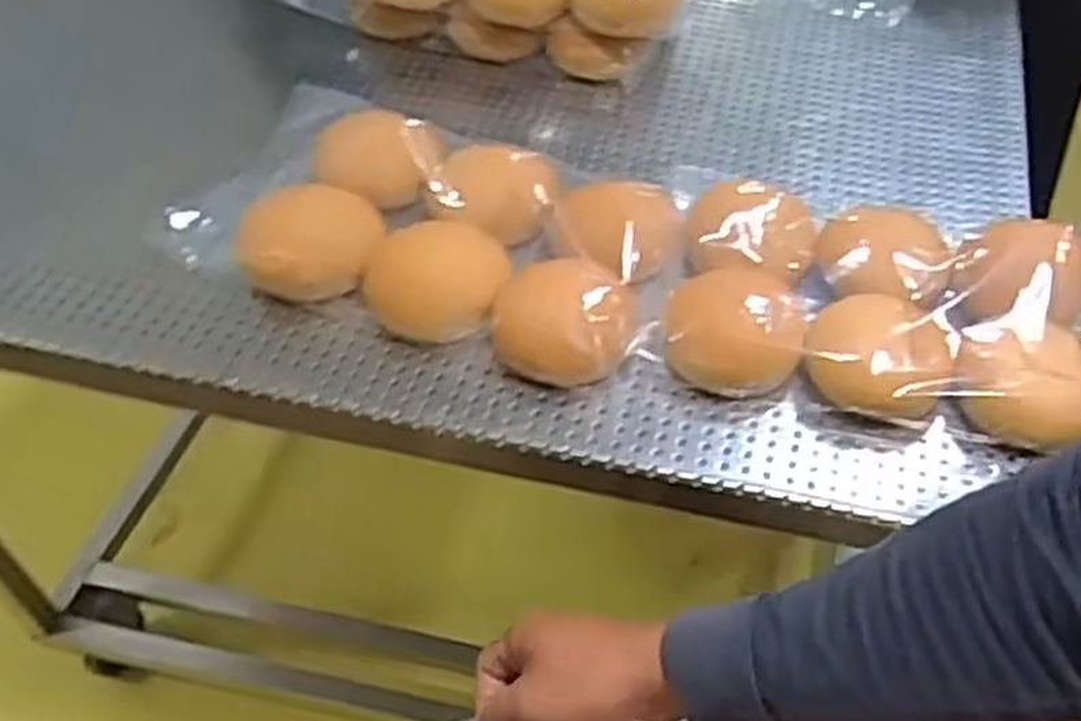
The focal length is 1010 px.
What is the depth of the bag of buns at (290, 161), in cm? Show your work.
Edge pixels: (169, 206), (659, 311)
Real size ≈ 37.4 cm
Size in pixels = sqrt((659 - 169)^2 + (311 - 206)^2) = 501 px
Depth = focal length * real size / size in pixels = 1010 * 37.4 / 501 = 75.4 cm
